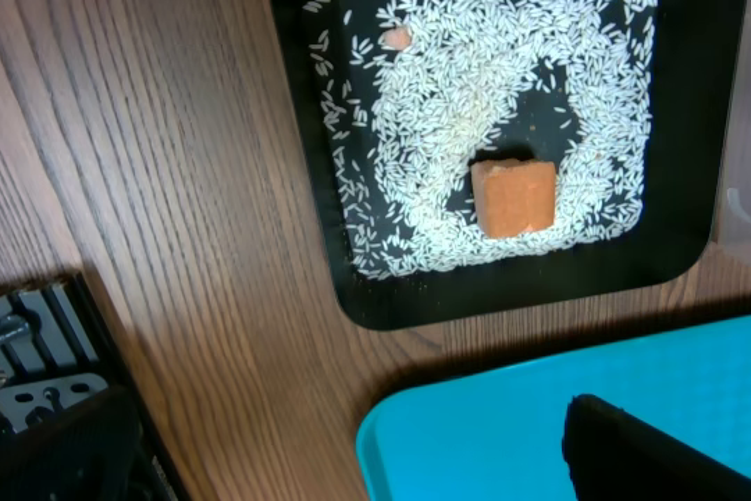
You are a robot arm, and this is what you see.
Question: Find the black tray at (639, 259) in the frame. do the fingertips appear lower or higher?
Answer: Lower.

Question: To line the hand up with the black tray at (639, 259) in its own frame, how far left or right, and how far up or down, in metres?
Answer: 0.168 right; 0.047 down

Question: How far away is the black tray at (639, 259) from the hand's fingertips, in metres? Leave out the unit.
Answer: 0.239

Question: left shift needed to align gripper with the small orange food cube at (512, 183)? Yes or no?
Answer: No.

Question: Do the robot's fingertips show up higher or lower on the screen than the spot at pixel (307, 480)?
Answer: Higher.

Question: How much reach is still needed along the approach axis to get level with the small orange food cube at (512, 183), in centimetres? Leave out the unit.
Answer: 14.3

